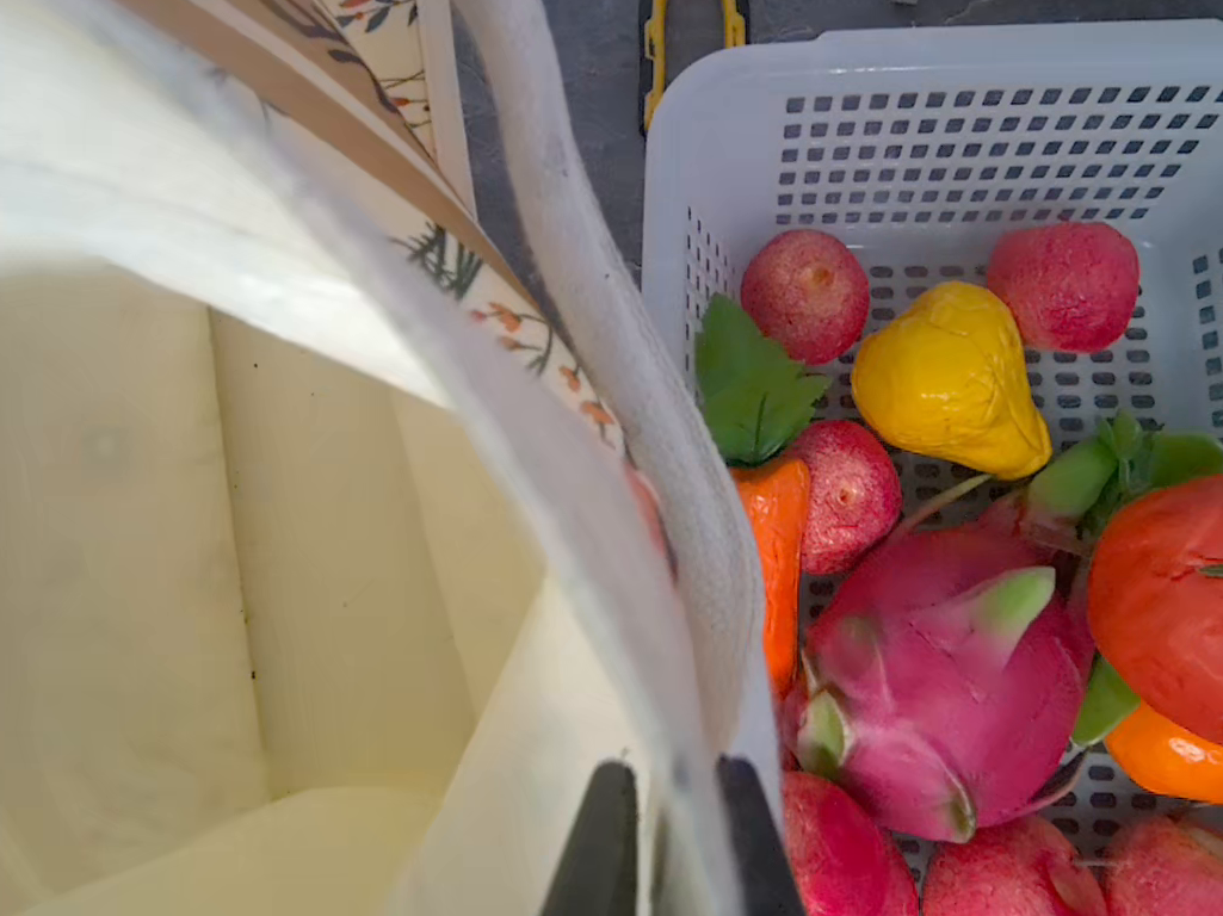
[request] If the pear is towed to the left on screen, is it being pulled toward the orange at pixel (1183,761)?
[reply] no
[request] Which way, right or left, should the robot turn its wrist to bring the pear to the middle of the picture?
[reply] right
